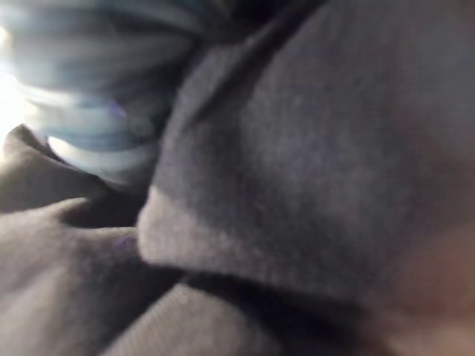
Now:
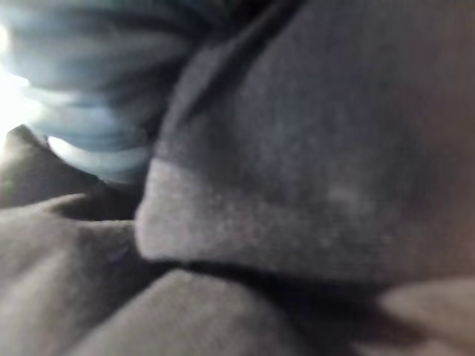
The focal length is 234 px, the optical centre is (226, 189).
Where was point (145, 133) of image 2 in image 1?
on the gripper
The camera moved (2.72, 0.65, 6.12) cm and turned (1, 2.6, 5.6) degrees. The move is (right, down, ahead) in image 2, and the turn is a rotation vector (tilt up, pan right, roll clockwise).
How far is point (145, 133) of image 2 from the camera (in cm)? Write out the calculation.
Match in image 1: it moves with the camera, so can't triangulate
Estimated depth ~ 6.8 cm
